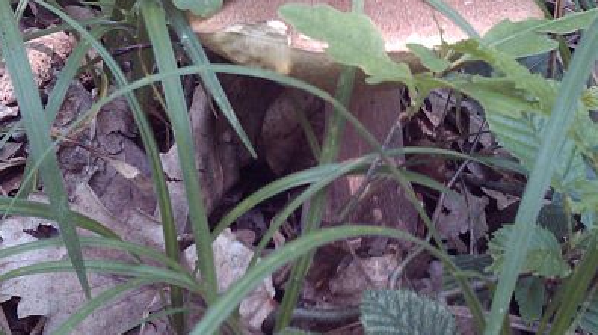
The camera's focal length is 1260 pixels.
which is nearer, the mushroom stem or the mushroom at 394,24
The mushroom
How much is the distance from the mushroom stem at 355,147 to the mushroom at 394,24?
3.8 in
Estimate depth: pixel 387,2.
18.5 in
